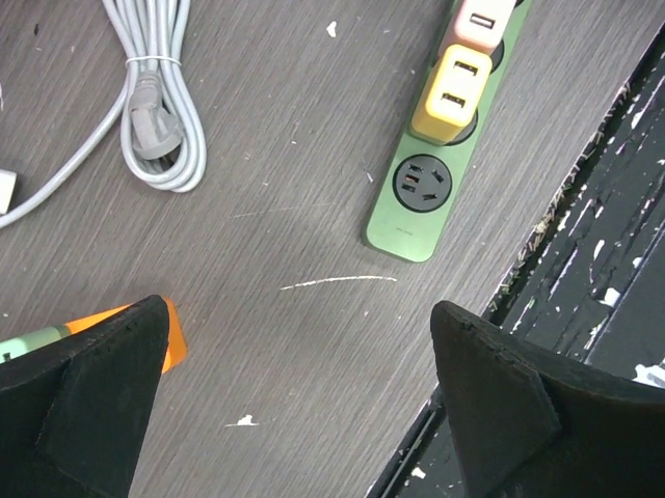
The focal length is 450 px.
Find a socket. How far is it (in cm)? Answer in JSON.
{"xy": [404, 230], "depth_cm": 28.0}
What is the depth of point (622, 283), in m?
0.301
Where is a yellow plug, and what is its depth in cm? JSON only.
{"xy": [459, 75], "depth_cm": 23.0}
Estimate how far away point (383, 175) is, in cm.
30.8
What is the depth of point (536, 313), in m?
0.305
